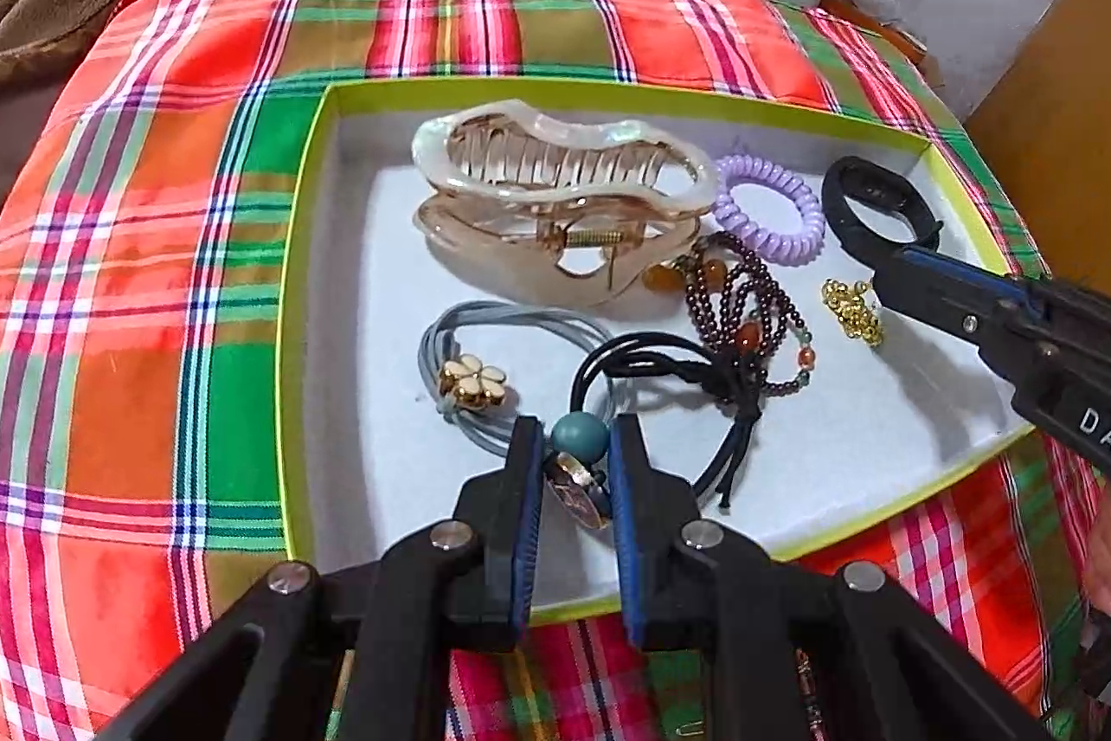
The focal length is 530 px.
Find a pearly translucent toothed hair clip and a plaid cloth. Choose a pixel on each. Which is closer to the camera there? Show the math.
Pearly translucent toothed hair clip: at (529, 184), depth ≈ 13.7 cm
Plaid cloth: at (246, 40), depth ≈ 18.6 cm
Compare the depths: 13.7 < 18.6
Answer: pearly translucent toothed hair clip
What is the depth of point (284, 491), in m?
0.085
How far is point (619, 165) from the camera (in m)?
0.151
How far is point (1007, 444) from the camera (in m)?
0.133
